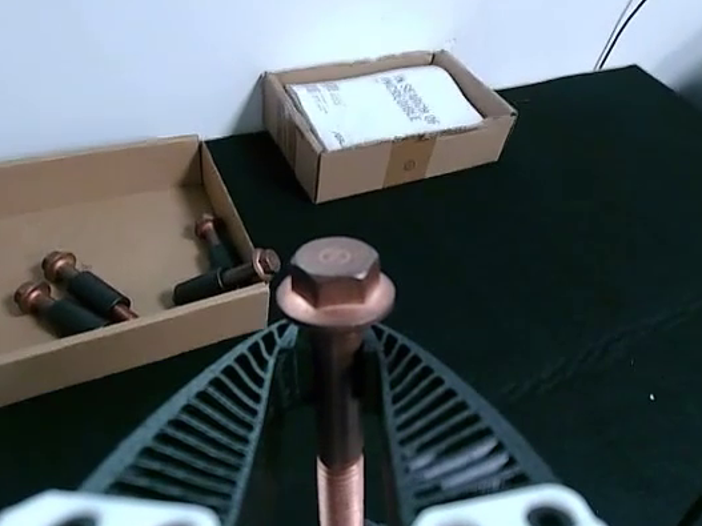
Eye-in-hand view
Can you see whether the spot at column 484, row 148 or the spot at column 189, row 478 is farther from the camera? the spot at column 484, row 148
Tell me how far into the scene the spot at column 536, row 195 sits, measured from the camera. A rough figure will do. 490 mm
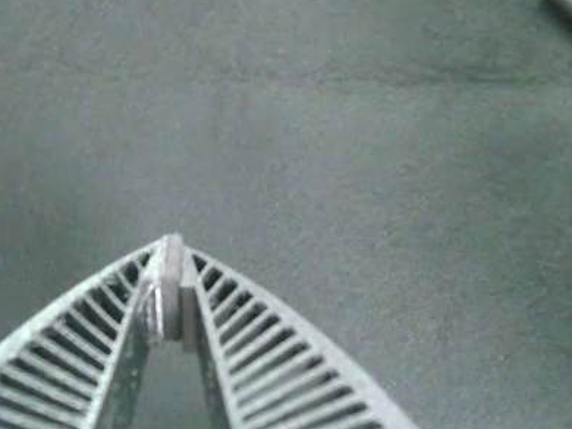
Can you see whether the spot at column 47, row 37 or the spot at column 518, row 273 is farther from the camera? the spot at column 47, row 37
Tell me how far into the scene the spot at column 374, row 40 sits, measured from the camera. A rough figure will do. 312 mm
